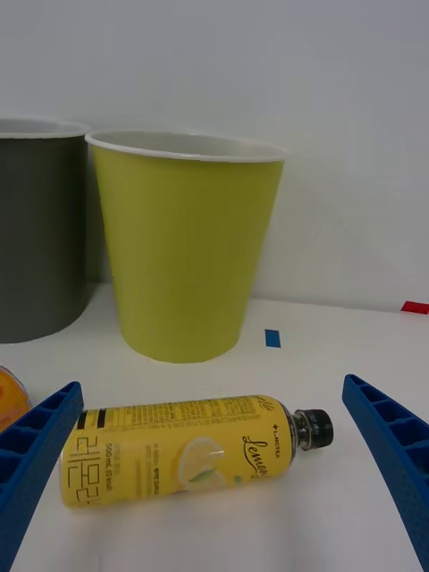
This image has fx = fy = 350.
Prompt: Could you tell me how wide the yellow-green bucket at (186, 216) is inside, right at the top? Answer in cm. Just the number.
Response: 18.8

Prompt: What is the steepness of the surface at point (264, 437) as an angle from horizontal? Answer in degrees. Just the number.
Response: 41

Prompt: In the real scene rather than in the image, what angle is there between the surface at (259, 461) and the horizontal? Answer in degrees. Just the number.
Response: 72

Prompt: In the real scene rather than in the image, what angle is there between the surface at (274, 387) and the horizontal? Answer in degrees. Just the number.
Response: 0

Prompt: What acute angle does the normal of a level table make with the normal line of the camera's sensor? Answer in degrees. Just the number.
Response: 63

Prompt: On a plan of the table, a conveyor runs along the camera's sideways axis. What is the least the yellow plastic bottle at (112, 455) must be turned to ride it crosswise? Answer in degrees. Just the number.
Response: 75

